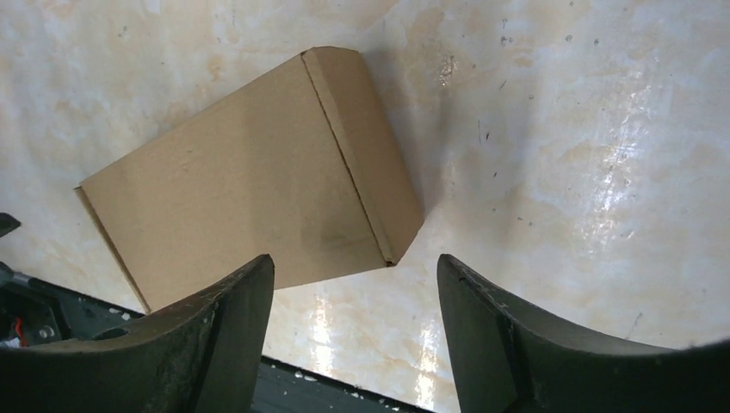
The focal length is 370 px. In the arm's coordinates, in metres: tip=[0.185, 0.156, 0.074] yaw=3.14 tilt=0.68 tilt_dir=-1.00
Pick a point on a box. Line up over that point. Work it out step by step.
Box: at (272, 178)
Where the gripper would land: (365, 250)
Gap right in the image ≈ -0.043 m
Gap up in the image ≈ 0.028 m
Image right, in the arm's axes = (cos(yaw), sin(yaw)) = (cos(3.14), sin(3.14)) = (-1.000, 0.002)
Image up, in the arm's axes = (-sin(yaw), cos(yaw)) = (-0.002, -1.000)
Move = gap right × image right + gap up × image up = -0.043 × (-1.000, 0.002) + 0.028 × (-0.002, -1.000) = (0.043, -0.028) m
Goal = tip + move = (0.185, 0.156) + (0.043, -0.028) = (0.228, 0.128) m
Distance to move = √(0.043² + (-0.028)²) = 0.051 m
Lined up before moving (within 0.02 m)? 0.051 ≥ 0.02, so no
